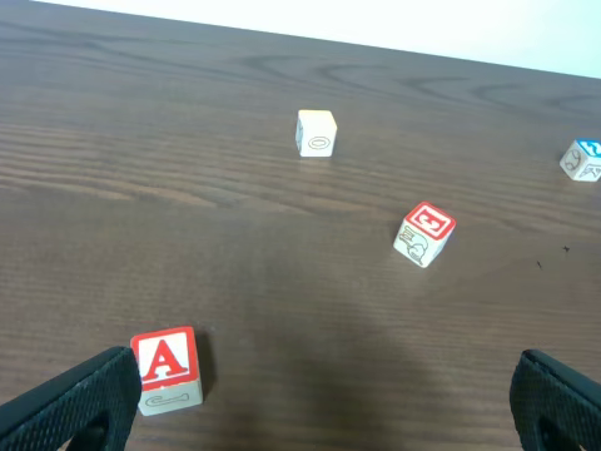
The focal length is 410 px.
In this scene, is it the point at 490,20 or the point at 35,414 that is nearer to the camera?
the point at 35,414

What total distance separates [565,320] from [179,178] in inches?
12.17

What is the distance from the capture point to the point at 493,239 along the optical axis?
32.5cm

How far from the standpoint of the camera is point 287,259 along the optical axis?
0.288m

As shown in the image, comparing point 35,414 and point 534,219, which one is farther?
point 534,219

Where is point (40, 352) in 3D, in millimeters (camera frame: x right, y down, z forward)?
(-140, 69, 226)

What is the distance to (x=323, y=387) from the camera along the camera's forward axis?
22.8 cm

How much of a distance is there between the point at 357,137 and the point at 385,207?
0.334 ft

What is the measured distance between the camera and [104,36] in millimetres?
490

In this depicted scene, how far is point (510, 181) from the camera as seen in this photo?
1.264 feet

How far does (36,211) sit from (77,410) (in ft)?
0.873

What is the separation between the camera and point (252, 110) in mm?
416

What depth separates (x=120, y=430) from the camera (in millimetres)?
90

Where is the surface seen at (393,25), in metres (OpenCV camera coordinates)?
(0.131, -0.280, 0.562)

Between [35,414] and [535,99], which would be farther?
[535,99]

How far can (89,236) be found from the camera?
0.284 m

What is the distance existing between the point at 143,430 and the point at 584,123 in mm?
569

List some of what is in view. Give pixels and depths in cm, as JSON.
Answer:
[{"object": "red block", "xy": [425, 234], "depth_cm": 27.9}, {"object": "bench", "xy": [293, 288], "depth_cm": 27.2}]
